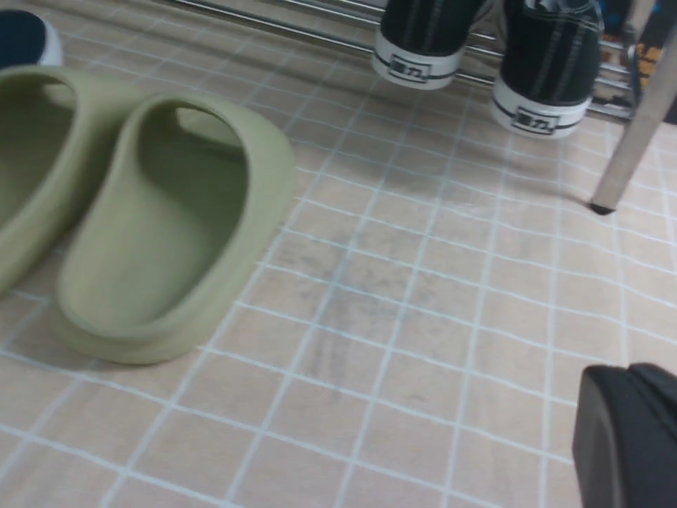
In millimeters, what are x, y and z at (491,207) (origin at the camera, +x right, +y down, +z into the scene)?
(121, -37, 501)

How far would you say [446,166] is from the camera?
53.8cm

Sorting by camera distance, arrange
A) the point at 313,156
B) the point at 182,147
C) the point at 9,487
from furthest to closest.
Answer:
1. the point at 313,156
2. the point at 182,147
3. the point at 9,487

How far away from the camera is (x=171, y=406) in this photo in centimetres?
32.1

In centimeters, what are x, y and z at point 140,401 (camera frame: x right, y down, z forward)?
(-9.8, 7.3, 32.2)

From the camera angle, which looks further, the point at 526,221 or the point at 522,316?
the point at 526,221

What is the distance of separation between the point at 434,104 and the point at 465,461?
0.397 metres

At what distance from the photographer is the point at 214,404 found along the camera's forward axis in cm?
32.6

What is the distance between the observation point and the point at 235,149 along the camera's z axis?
480 millimetres

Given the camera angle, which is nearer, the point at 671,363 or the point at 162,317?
the point at 162,317

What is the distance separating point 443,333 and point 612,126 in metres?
0.375

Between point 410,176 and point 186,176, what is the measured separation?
178mm

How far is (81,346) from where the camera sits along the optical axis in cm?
32.8

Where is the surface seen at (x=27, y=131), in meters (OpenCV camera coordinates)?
(-0.206, -0.081, 0.440)

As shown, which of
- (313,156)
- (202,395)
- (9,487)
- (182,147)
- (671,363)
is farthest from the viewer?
(313,156)

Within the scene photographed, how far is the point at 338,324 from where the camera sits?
0.382 meters

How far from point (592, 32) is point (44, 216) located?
1.157ft

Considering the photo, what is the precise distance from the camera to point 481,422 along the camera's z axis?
340mm

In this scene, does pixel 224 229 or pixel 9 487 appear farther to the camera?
pixel 224 229

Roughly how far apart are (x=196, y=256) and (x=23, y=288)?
3.75 inches

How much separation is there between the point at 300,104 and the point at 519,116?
0.222 meters

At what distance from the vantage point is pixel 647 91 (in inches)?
17.80

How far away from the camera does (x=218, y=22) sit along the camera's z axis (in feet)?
2.303
